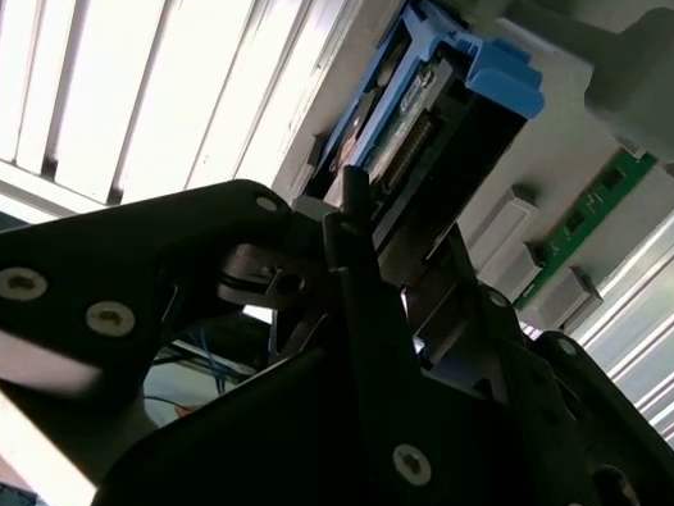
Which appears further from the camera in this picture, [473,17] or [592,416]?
[473,17]

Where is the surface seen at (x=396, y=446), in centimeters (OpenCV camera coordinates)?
(0.8, 2.6, 6.9)

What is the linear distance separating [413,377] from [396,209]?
0.063 m

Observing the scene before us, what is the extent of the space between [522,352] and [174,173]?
251mm

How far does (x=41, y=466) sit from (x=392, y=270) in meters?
0.094

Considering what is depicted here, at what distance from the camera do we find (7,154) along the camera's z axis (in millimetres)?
304

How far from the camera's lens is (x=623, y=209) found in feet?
0.926

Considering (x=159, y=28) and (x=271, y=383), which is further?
(x=159, y=28)

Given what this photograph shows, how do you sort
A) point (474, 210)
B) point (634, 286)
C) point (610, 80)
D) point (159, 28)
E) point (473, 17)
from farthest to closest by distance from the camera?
point (634, 286) > point (474, 210) > point (159, 28) > point (473, 17) > point (610, 80)

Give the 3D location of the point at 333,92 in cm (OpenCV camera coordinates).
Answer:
(-0.1, -8.3, 26.4)

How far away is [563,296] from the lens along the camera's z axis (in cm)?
30.3

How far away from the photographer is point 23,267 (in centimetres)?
7.5

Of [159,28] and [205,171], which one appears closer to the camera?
[159,28]

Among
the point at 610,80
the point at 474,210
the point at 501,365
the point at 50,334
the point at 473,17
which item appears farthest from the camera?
the point at 474,210

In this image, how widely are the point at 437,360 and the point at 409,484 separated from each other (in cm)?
5.9

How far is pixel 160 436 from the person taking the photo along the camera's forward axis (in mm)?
66

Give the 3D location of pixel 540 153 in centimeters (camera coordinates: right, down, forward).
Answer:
(10.9, -5.4, 26.7)

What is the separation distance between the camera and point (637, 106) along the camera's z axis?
4.82 inches

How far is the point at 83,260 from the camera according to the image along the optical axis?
0.265 ft

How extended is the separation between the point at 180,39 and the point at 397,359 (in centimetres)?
23.7

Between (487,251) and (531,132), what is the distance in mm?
72

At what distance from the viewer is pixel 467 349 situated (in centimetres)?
11.3

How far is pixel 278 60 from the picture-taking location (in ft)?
0.866
